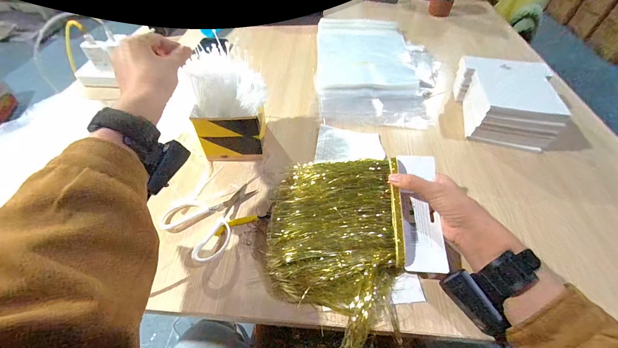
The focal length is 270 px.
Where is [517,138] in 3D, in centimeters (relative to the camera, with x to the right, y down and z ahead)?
(44.5, -7.6, 57.3)

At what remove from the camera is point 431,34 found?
1.030 meters

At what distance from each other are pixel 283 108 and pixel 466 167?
38.2cm

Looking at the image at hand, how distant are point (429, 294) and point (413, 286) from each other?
0.022 metres

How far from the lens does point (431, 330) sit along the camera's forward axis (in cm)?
31.8

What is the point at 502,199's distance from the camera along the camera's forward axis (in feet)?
1.475

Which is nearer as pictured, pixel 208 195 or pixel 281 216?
pixel 281 216

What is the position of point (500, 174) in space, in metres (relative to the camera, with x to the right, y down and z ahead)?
(0.352, 0.002, 0.492)

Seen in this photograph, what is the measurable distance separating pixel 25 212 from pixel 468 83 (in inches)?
27.74

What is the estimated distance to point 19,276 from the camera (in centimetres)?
17.0

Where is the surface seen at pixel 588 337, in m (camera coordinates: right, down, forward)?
(0.267, 0.156, 0.256)

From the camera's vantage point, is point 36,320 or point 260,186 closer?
point 36,320

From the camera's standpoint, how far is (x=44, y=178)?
0.207m

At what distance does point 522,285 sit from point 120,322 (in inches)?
15.35

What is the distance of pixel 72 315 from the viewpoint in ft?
0.571

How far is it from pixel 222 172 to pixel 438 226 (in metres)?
0.351

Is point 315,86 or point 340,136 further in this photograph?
point 315,86

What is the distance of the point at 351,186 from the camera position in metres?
0.388

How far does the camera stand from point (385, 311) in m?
0.329

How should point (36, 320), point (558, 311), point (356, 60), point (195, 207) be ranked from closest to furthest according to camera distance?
1. point (36, 320)
2. point (558, 311)
3. point (195, 207)
4. point (356, 60)

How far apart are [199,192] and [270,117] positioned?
0.218 metres

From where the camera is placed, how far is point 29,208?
7.41 inches

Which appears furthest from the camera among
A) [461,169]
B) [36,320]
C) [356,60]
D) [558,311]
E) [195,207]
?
[356,60]
